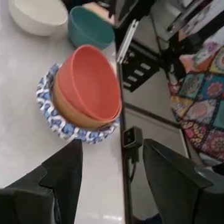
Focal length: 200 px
The left/right gap between the gripper fingers and the orange bowl @ 70,106 measures 5.3 cm left.
Along the gripper's pointing direction, the orange bowl @ 70,106 lies ahead of the fingertips by 24.7 cm.
